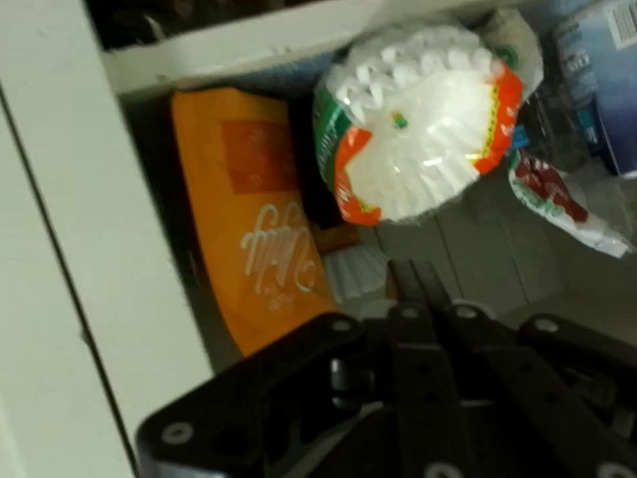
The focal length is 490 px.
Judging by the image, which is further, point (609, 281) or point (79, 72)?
point (609, 281)

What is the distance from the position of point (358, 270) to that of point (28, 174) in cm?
28.1

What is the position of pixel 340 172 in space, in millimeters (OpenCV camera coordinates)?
(14, -42, 309)

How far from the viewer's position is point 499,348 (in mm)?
104

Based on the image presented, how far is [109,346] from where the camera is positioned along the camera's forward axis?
0.745 ft

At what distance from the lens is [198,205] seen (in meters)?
0.264

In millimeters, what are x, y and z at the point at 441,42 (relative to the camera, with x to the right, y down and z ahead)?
(68, -109, 271)

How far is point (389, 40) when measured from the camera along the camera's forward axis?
0.275m

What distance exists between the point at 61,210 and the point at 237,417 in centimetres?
18.1

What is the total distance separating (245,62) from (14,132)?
120mm

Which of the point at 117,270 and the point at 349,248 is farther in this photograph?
the point at 349,248

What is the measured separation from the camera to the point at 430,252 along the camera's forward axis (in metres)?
0.572

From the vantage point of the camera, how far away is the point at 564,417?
0.269 feet

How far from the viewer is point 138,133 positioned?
0.303 m

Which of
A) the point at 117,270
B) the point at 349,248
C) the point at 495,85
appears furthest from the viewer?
the point at 349,248

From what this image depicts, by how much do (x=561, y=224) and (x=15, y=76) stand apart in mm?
359

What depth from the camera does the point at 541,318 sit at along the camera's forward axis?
12.3 cm
